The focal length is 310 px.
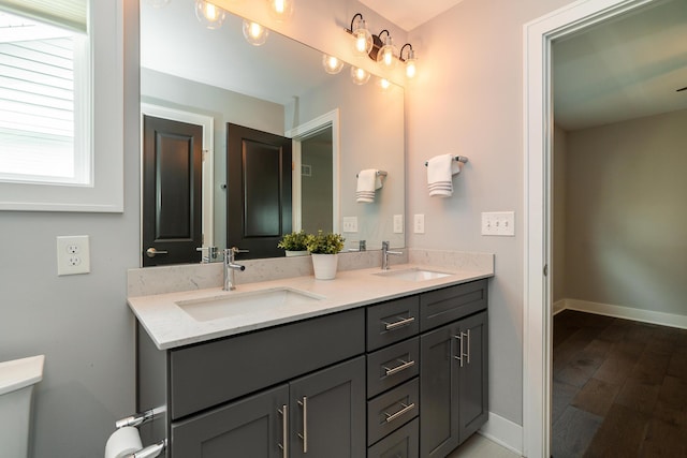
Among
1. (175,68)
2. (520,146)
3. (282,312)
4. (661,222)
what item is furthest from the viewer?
(661,222)

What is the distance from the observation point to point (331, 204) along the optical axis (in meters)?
1.80

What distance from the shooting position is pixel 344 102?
188 cm

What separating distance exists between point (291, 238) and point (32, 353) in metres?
1.00

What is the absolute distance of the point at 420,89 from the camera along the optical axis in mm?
2076

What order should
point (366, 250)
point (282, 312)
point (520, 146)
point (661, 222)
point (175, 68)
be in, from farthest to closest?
point (661, 222) → point (366, 250) → point (520, 146) → point (175, 68) → point (282, 312)

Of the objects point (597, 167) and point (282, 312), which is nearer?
point (282, 312)

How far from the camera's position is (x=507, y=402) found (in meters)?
1.63

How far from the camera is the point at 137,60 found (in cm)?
114

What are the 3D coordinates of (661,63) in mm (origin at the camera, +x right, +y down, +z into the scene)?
(2487, -1292, 2385)

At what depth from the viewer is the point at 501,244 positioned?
1.67 meters

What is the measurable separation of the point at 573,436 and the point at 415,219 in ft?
4.87

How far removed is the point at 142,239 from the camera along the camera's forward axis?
1.14 meters

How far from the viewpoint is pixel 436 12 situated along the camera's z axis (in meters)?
1.95

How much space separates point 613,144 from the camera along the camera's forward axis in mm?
3799

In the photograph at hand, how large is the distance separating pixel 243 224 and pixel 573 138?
4627mm

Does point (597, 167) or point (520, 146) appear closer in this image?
point (520, 146)

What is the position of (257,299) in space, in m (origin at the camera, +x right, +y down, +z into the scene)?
(-0.36, 0.30, 1.28)

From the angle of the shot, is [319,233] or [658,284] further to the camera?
[658,284]

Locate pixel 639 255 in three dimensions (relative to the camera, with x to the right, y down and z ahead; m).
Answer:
(3.53, 0.32, 3.64)

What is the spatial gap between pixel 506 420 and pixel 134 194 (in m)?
2.06

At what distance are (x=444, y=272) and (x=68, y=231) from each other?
1.69 meters

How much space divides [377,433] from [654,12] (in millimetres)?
2725
